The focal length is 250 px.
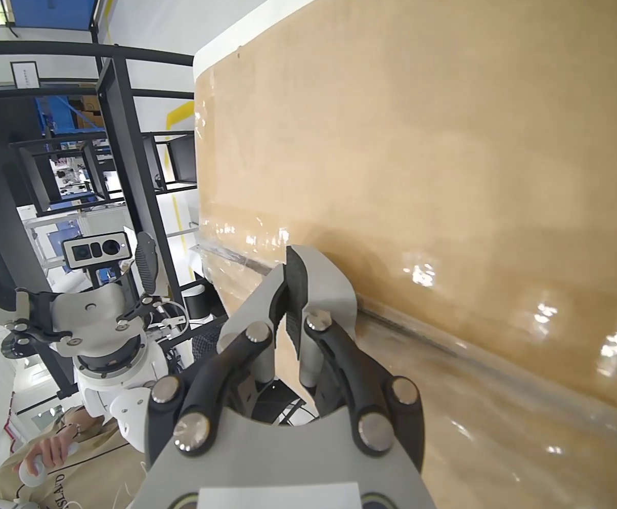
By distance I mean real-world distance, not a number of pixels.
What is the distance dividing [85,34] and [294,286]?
156.71 inches

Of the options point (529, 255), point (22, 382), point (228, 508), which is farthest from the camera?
point (22, 382)

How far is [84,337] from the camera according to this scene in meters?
0.201

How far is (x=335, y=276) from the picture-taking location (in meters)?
0.100

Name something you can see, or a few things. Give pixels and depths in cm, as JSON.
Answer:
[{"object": "box", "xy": [437, 134], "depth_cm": 7.6}]

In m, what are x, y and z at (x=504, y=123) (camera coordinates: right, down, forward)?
(0.052, -0.034, 0.064)

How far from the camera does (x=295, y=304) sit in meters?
0.108

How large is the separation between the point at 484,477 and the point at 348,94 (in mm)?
160

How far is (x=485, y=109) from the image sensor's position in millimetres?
66

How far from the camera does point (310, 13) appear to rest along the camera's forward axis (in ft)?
0.317

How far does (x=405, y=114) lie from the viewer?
81 millimetres

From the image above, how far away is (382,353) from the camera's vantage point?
0.115 meters

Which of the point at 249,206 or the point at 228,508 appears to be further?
the point at 249,206

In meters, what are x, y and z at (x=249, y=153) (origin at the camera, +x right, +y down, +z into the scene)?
(-0.036, -0.059, 0.146)

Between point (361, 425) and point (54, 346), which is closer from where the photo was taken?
point (361, 425)

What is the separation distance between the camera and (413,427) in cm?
6.1

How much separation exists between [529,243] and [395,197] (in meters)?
0.041

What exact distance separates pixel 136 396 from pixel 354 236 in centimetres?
33.9
